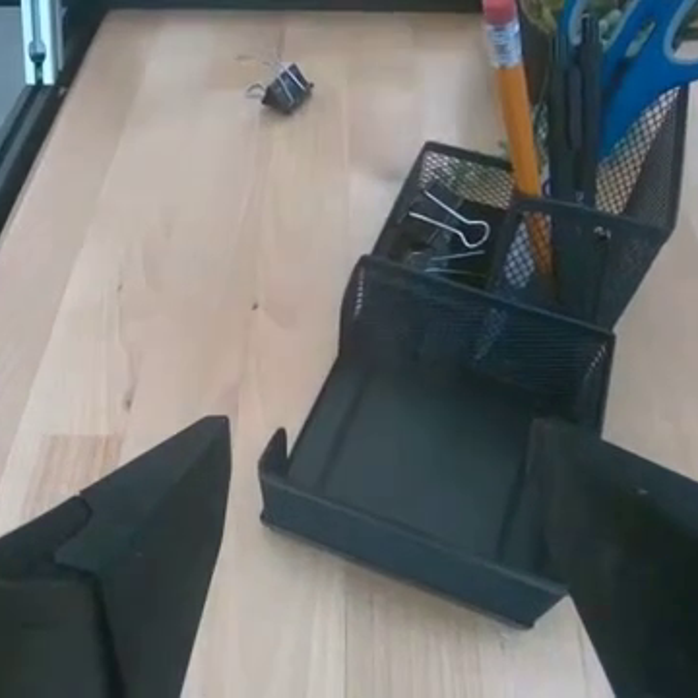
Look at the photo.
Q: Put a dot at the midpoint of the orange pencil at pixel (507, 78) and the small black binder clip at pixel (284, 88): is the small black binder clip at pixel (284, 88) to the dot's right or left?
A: Left.
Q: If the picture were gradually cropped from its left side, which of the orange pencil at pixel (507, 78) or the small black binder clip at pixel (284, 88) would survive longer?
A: The orange pencil.
